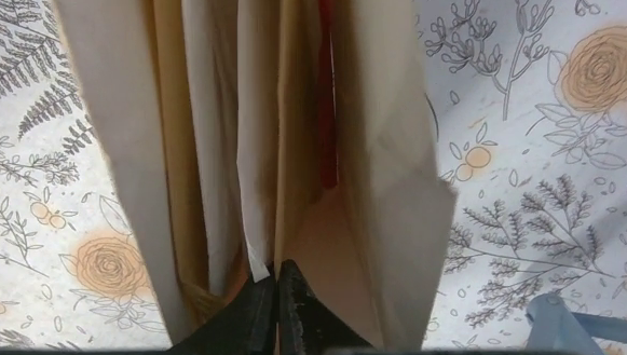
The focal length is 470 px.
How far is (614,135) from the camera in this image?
24.4 centimetres

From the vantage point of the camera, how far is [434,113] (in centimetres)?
22.9

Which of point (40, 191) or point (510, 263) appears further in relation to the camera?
point (510, 263)

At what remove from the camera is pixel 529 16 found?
21.4cm

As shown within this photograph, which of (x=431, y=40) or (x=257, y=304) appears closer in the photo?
(x=257, y=304)

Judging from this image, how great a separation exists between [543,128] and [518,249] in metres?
0.072

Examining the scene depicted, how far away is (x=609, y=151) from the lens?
9.76 inches

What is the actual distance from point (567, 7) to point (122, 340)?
0.292 m

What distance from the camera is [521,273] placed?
0.278 m

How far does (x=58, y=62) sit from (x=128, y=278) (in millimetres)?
121

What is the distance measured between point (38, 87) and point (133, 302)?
129mm

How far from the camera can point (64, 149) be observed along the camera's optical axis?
21.8cm

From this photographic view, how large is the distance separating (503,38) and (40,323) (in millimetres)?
292

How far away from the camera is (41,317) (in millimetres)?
260

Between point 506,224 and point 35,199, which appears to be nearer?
point 35,199

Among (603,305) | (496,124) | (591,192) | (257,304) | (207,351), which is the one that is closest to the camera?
(207,351)

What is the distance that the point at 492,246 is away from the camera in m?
0.267

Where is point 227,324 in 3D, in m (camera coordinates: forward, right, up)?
(0.087, -0.017, -0.028)

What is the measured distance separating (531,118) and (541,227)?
66mm

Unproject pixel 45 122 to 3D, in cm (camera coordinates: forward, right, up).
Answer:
(21.1, -12.5, 2.6)

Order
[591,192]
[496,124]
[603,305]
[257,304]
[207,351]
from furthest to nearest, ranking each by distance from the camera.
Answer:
[603,305] > [591,192] > [496,124] > [257,304] > [207,351]

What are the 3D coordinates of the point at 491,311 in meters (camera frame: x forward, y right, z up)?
(0.289, 0.109, -0.083)

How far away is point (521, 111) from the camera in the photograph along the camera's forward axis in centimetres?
23.4
